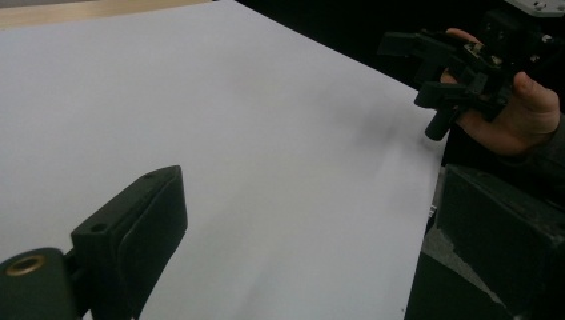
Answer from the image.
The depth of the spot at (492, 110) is 25.1cm.
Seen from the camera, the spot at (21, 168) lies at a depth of 21.5cm.
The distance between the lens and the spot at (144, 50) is 37.9cm.
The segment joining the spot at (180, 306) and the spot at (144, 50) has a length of 33.2cm.
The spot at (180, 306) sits 17.8cm from the camera.
